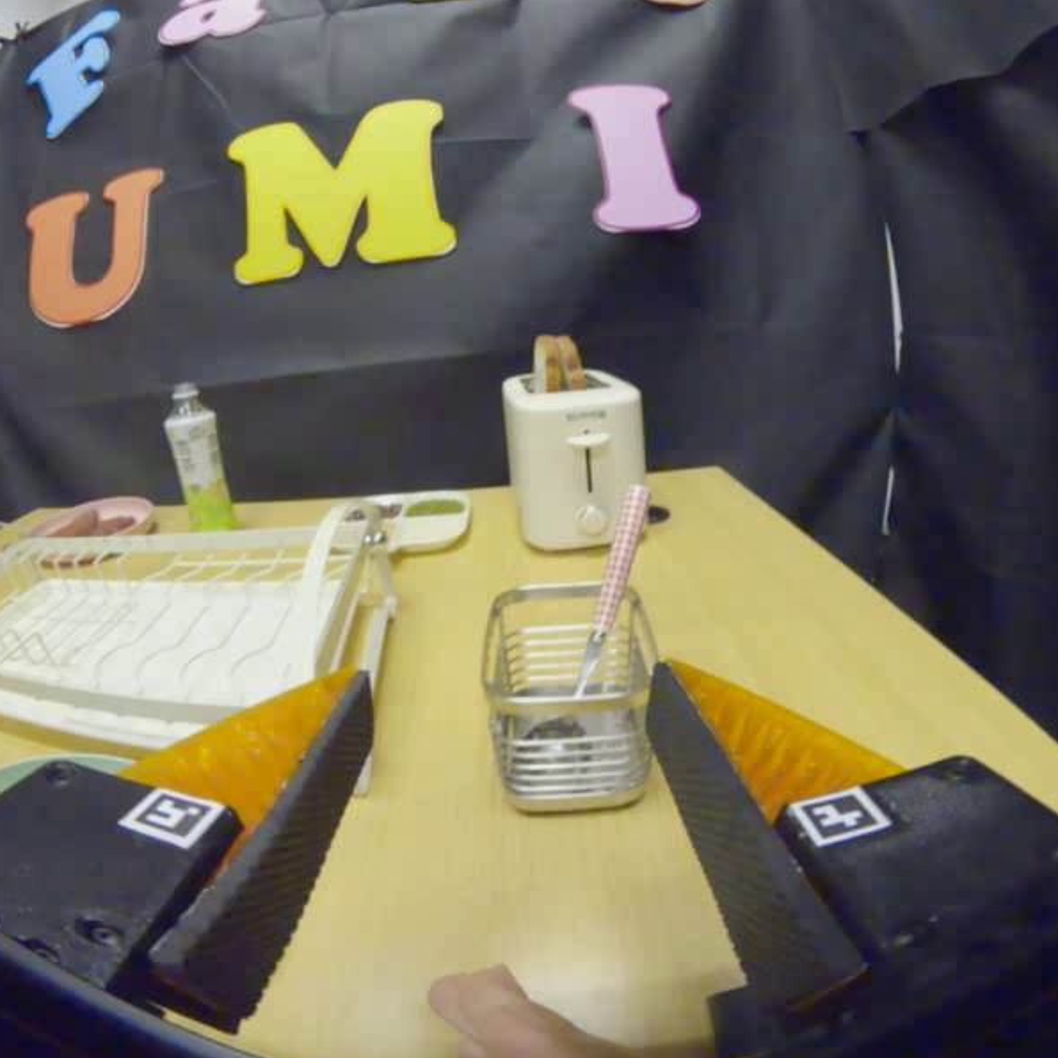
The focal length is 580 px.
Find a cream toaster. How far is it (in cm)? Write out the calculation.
Location: (573, 457)
Endpoints: (509, 463), (643, 452)
Size in the image = √((643 − 509)² + (463 − 452)²) = 134 px
Actual size ≈ 12.4 cm
Depth = focal length × actual size / size in the image = 580 × 12.4 / 134 = 53.7 cm
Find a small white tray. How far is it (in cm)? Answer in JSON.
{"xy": [429, 516], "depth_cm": 62.3}
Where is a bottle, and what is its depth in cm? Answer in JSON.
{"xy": [198, 457], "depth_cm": 57.1}
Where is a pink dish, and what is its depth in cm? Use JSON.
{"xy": [98, 516], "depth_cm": 65.3}
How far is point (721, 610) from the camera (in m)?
0.389
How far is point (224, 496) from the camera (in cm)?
60.5
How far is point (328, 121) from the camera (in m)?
0.707
